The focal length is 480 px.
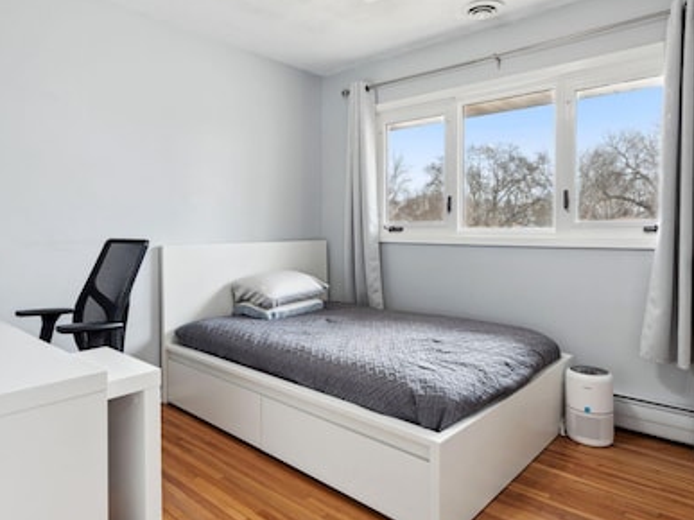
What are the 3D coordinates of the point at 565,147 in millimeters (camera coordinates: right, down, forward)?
(1324, -690, 2958)

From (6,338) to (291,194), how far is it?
2.55 meters

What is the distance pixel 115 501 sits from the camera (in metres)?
1.59

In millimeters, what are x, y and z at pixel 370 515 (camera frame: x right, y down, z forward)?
(86, 997, 1969)

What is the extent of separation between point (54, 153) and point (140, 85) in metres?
0.68

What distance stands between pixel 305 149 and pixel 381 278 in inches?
49.9

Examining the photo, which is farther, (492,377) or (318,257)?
(318,257)

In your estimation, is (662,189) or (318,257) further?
(318,257)

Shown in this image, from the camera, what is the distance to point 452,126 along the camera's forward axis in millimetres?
3408

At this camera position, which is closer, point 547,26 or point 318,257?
point 547,26

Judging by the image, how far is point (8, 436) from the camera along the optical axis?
110 centimetres

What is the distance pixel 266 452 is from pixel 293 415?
33 cm

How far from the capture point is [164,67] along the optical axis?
2969mm

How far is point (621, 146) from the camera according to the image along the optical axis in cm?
280

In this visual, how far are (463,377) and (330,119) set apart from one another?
2722 mm

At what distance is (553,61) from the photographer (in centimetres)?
289

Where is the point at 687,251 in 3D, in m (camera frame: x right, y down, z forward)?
(1.66, -0.05, 2.44)

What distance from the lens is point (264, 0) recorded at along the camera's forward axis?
2.69 metres

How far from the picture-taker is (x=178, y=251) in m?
3.08

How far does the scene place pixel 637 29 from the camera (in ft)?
8.58

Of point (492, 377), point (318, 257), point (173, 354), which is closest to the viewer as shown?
point (492, 377)

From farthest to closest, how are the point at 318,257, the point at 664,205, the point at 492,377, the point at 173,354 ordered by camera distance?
the point at 318,257 → the point at 173,354 → the point at 664,205 → the point at 492,377

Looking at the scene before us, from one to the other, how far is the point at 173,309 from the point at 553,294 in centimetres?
236
